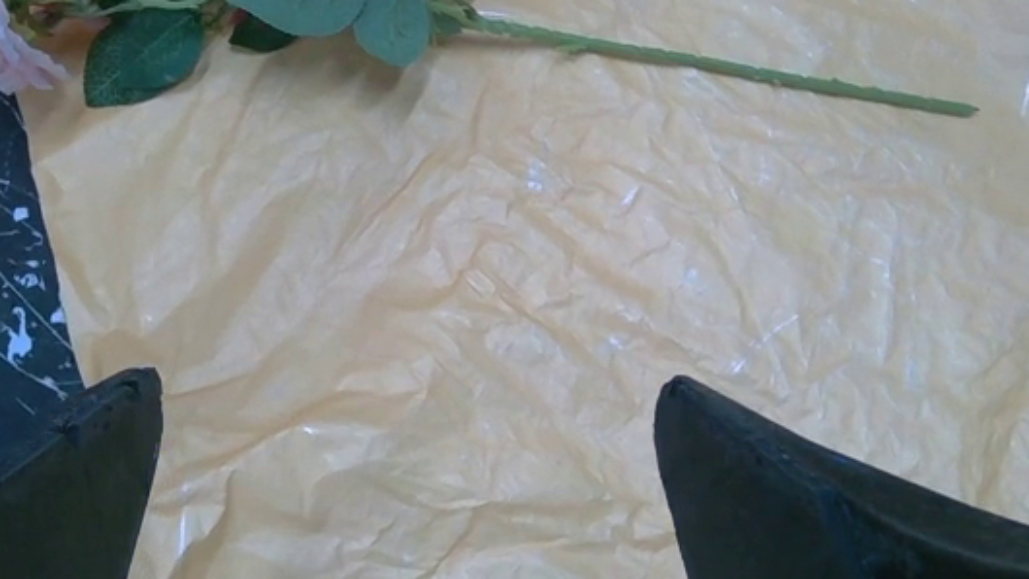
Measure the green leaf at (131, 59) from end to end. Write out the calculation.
True span ≈ 4.8 cm
Edge pixels: (86, 59), (199, 59)
Apparent span = 199 - 86 = 113 px
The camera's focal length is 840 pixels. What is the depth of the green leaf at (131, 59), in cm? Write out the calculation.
Depth = focal length · true span / apparent span = 840 · 4.8 / 113 = 35.7 cm
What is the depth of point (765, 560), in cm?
10.3
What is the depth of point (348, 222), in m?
0.349
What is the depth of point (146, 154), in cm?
35.7
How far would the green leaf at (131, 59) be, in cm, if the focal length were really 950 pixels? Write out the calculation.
Depth = focal length · true span / apparent span = 950 · 4.8 / 113 = 40.4 cm
